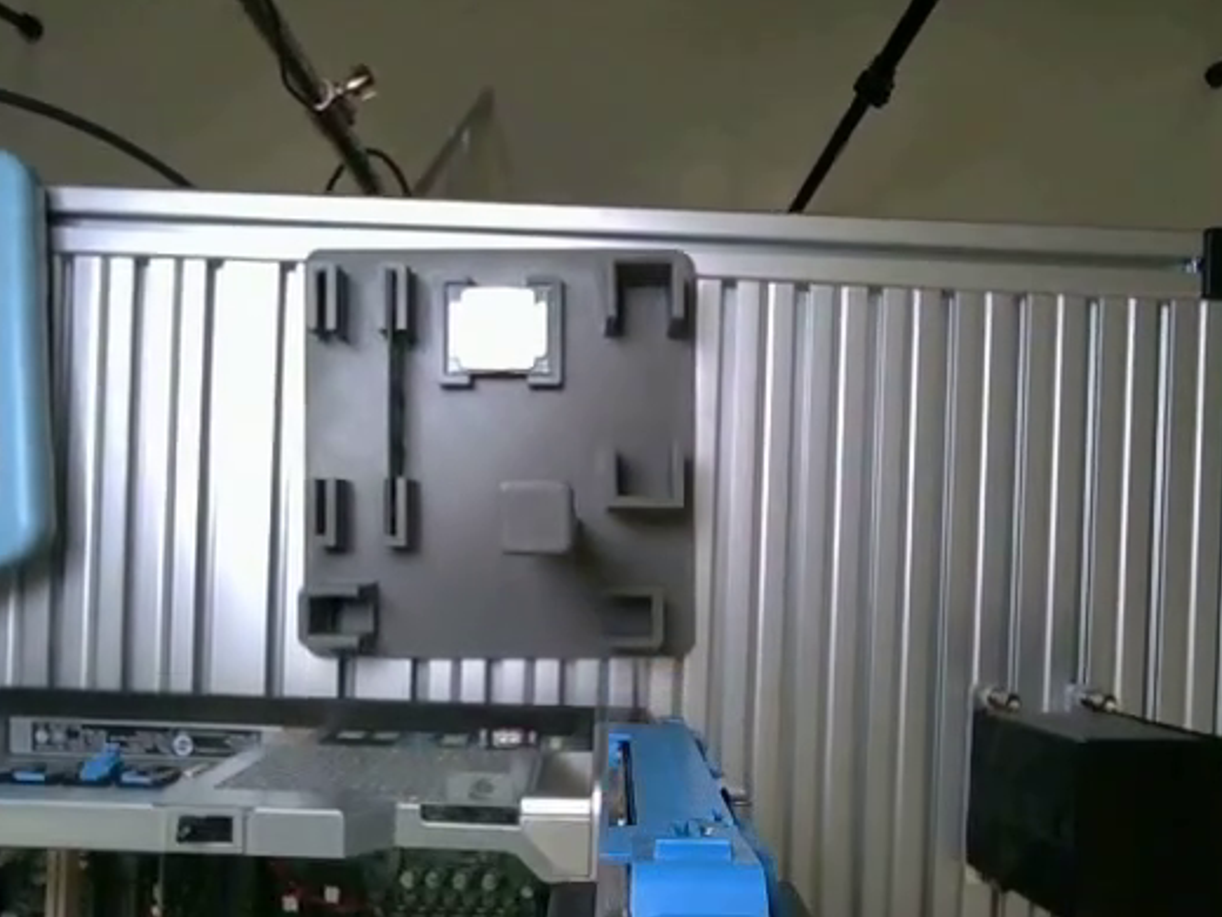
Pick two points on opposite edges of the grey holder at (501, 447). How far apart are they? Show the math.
Actual size ≈ 21.5 cm
Opposite edges: (498, 252), (498, 657)
Size in the image = 657 - 252 = 405 px
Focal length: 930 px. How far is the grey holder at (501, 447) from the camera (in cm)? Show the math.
Distance from the camera = focal length × actual size / size in the image = 930 × 21.5 / 405 = 49.4 cm
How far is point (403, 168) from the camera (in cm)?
133.7
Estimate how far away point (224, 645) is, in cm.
49.4
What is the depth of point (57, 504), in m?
0.495
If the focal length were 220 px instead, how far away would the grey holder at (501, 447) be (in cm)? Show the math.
Distance from the camera = focal length × actual size / size in the image = 220 × 21.5 / 405 = 11.7 cm
